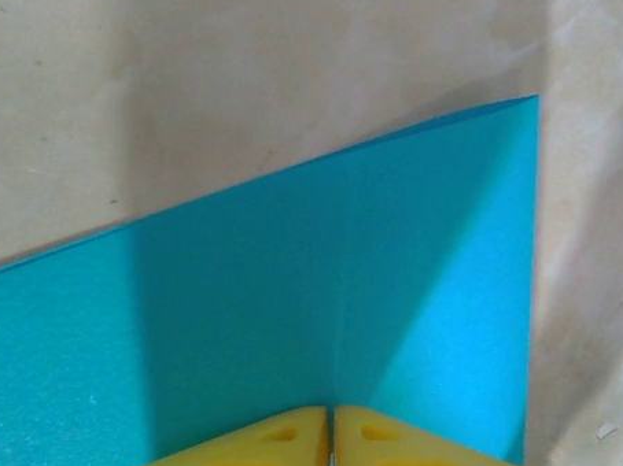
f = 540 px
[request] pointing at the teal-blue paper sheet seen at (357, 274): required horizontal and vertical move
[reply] Adjust 0.5 cm right and 2.7 cm up.
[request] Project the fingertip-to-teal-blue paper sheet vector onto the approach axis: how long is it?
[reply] Something like 0.7 cm.
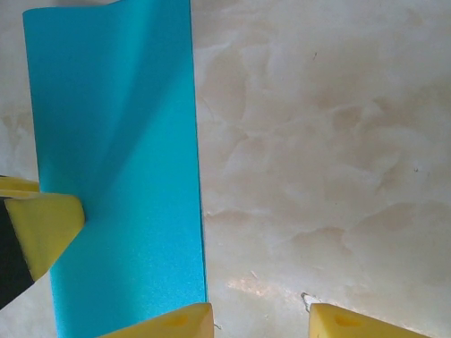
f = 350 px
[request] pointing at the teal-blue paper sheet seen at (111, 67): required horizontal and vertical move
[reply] Adjust 6.9 cm left and 5.2 cm up.
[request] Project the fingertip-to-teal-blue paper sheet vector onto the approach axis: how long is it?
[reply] Something like 10.1 cm.
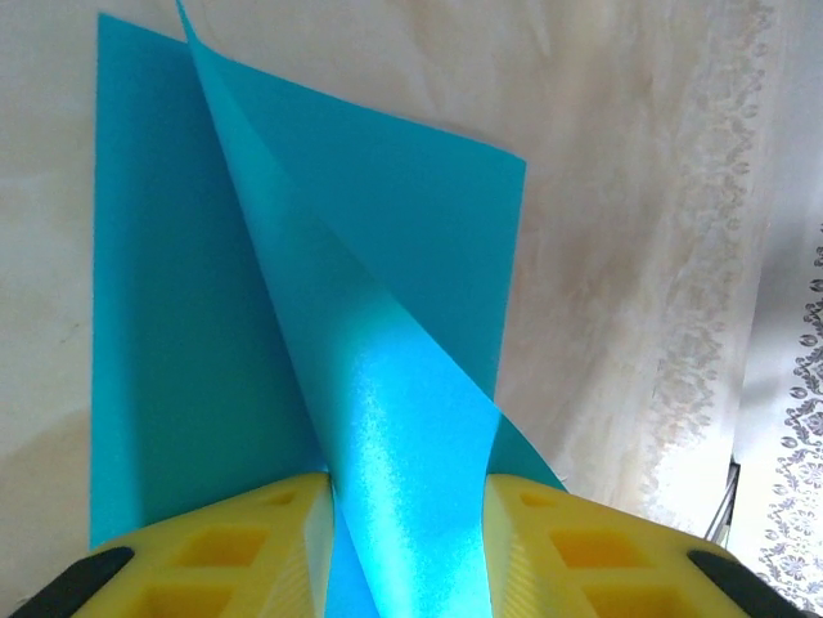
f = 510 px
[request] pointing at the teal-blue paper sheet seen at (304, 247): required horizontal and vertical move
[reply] Adjust 1.6 cm left and 4.7 cm up.
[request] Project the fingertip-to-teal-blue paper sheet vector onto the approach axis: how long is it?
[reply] Something like 0.5 cm.
